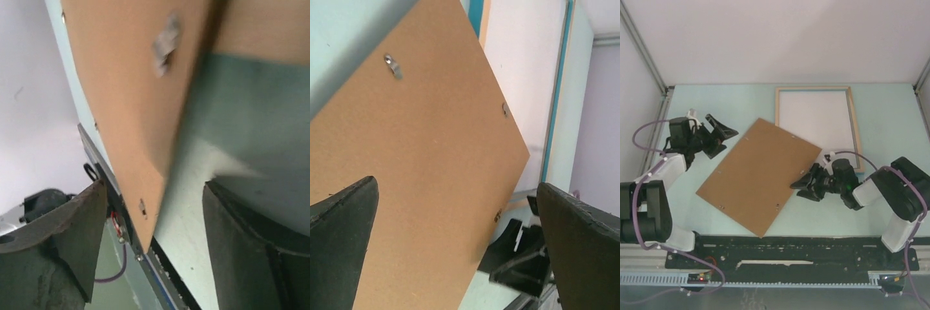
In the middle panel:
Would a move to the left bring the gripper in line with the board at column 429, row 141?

yes

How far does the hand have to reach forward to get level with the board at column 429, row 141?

about 4.4 inches

